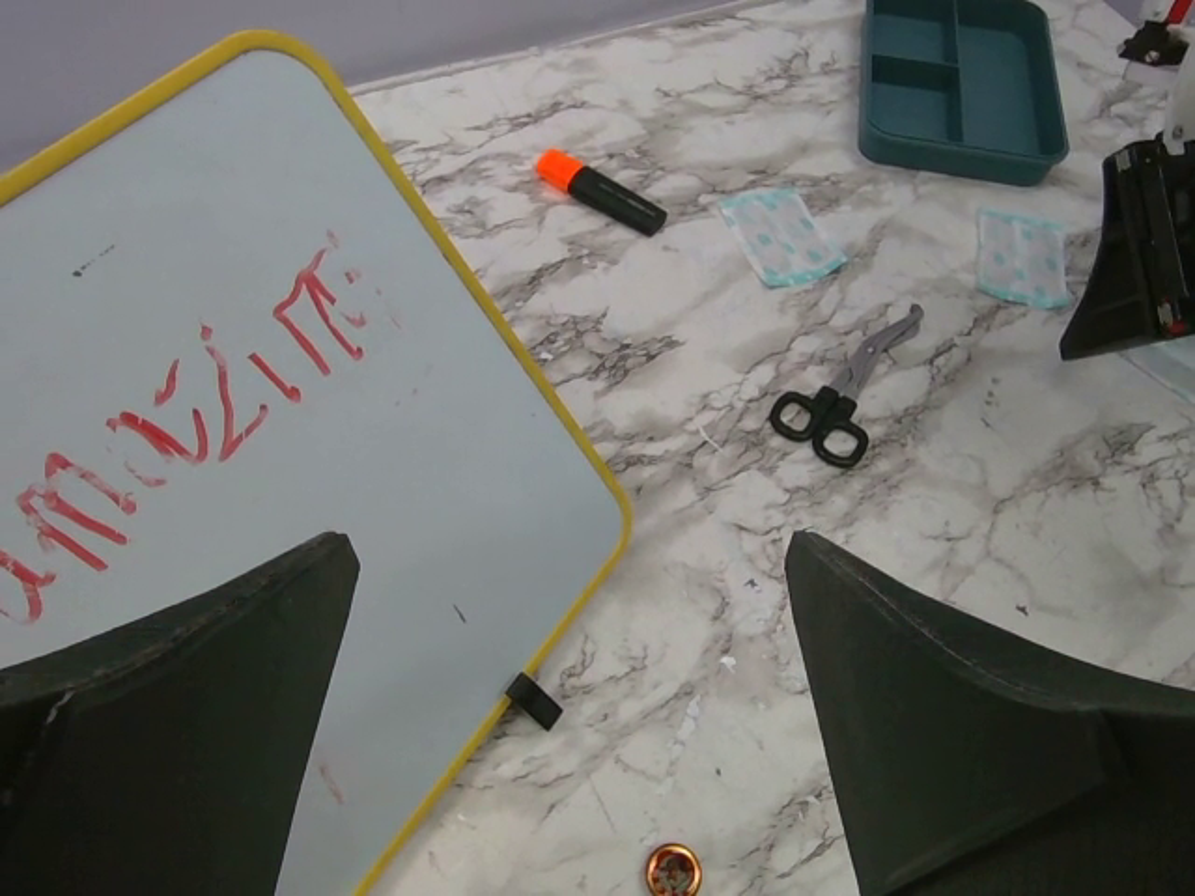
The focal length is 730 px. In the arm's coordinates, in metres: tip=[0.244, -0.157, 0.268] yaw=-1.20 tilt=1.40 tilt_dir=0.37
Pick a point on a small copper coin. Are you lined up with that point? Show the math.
Small copper coin: pixel (674, 868)
Going straight down, the gripper lands at: (574, 749)
Offset right in the image ≈ 0.048 m
Offset up in the image ≈ -0.053 m
Image right, in the arm's axes = (cos(yaw), sin(yaw)) = (cos(-1.20), sin(-1.20)) = (0.362, -0.932)
Image up, in the arm's axes = (-sin(yaw), cos(yaw)) = (0.932, 0.362)
Move = offset right × image right + offset up × image up = 0.048 × (0.362, -0.932) + (-0.053) × (0.932, 0.362) = (-0.032, -0.064) m
Target = tip + move = (0.244, -0.157) + (-0.032, -0.064) = (0.212, -0.221) m
Distance to move = √((-0.032)² + (-0.064)²) = 0.072 m
Lined up (within 0.02 m)? 0.072 ≥ 0.02, so no
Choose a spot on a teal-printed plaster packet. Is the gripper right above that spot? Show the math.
Teal-printed plaster packet: pixel (787, 247)
Going straight down, the gripper lands at: (574, 749)
Offset right in the image ≈ 0.147 m
Offset up in the image ≈ 0.341 m
Image right, in the arm's axes = (cos(yaw), sin(yaw)) = (cos(-1.20), sin(-1.20)) = (0.362, -0.932)
Image up, in the arm's axes = (-sin(yaw), cos(yaw)) = (0.932, 0.362)
Move = offset right × image right + offset up × image up = 0.147 × (0.362, -0.932) + 0.341 × (0.932, 0.362) = (0.371, -0.014) m
Target = tip + move = (0.244, -0.157) + (0.371, -0.014) = (0.615, -0.171) m
Distance to move = √(0.371² + (-0.014)²) = 0.371 m
Lined up (within 0.02 m)? 0.371 ≥ 0.02, so no
